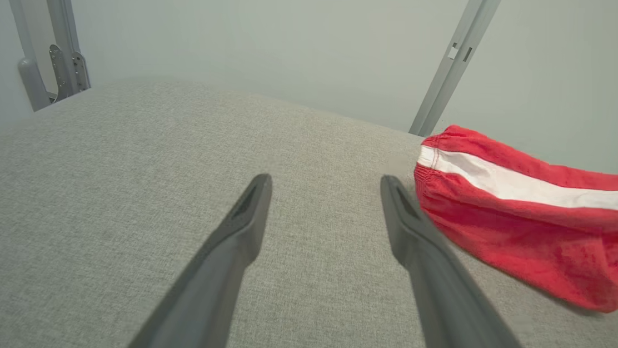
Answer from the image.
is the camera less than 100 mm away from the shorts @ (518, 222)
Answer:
no
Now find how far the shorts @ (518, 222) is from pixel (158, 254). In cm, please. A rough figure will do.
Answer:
The distance from pixel (158, 254) to the shorts @ (518, 222) is 29 cm.
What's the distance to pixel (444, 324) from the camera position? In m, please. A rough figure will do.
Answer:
The distance from the camera to pixel (444, 324) is 0.06 m.
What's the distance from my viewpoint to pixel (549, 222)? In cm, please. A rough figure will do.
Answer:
Measured from the camera, pixel (549, 222) is 22 cm away.
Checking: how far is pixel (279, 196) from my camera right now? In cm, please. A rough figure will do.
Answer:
Looking through the camera, pixel (279, 196) is about 26 cm away.
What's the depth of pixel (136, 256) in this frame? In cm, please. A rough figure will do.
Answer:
The camera sees pixel (136, 256) at a depth of 19 cm.
